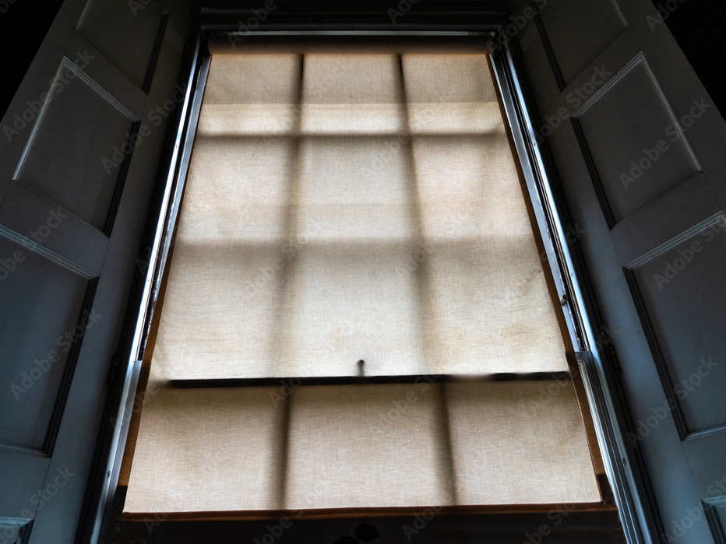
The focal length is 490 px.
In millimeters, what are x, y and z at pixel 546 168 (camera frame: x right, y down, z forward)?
(726, -410, 1961)

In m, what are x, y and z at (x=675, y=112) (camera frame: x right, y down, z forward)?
(0.93, -0.48, 1.48)

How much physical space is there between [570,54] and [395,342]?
1.34m

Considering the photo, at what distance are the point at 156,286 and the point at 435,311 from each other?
3.29 feet

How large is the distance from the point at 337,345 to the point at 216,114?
120 centimetres

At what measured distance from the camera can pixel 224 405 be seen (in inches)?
61.9

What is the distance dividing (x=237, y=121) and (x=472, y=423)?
1.57 metres

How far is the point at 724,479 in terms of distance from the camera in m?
1.25

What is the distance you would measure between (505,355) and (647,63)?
3.46ft

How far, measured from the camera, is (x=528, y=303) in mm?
1762

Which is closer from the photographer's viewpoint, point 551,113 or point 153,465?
point 153,465

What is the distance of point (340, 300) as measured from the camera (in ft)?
5.84

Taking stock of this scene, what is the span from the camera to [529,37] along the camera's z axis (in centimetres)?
224

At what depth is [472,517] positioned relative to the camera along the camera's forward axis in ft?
4.72

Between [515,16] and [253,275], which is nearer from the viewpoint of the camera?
[253,275]

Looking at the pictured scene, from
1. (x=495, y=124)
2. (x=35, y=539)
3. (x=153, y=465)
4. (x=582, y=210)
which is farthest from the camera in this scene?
(x=495, y=124)

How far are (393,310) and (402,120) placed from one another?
3.05 ft

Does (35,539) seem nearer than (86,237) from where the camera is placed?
Yes

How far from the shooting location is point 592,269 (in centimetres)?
172

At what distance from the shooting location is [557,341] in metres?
1.70

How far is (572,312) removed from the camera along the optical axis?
5.68ft

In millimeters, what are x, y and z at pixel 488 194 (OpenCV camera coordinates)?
(506, -311, 1990)

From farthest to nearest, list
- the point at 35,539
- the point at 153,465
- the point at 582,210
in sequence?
the point at 582,210, the point at 153,465, the point at 35,539
